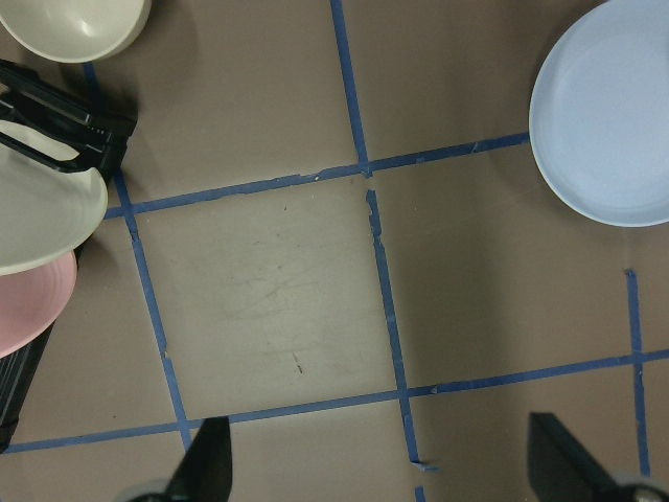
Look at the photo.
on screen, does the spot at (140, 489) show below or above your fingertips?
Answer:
below
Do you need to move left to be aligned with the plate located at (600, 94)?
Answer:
no
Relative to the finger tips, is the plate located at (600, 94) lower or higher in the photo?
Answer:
higher
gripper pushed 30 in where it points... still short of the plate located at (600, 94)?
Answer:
no
